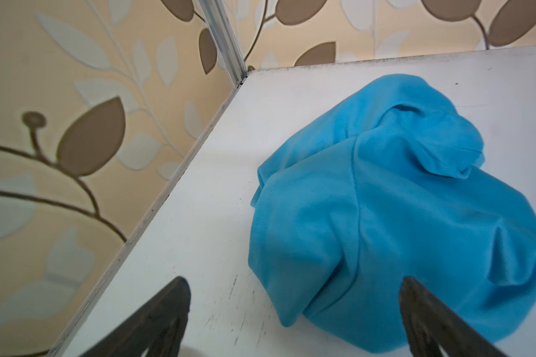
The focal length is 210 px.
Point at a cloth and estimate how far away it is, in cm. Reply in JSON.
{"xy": [376, 203], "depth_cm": 13.6}
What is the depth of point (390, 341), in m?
0.139
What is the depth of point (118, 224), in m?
0.302
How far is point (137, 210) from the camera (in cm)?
32.7
